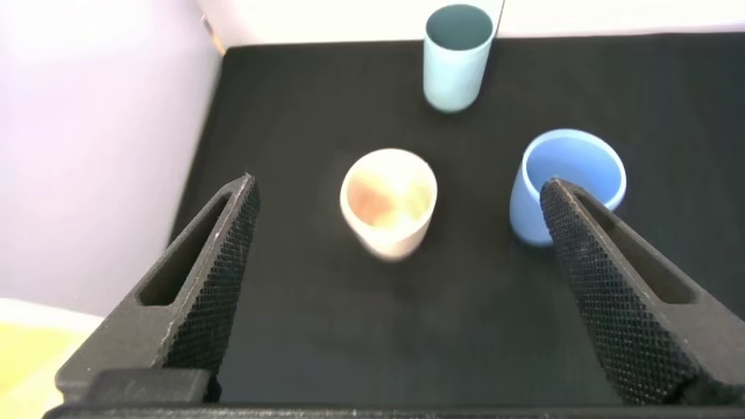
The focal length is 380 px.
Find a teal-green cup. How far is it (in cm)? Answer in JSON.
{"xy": [454, 56], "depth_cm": 37.2}
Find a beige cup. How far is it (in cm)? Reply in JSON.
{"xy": [389, 218], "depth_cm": 40.8}
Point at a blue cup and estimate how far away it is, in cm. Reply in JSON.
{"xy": [530, 210], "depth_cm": 32.6}
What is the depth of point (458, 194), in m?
0.415
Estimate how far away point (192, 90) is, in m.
0.491
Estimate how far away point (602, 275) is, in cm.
9.0
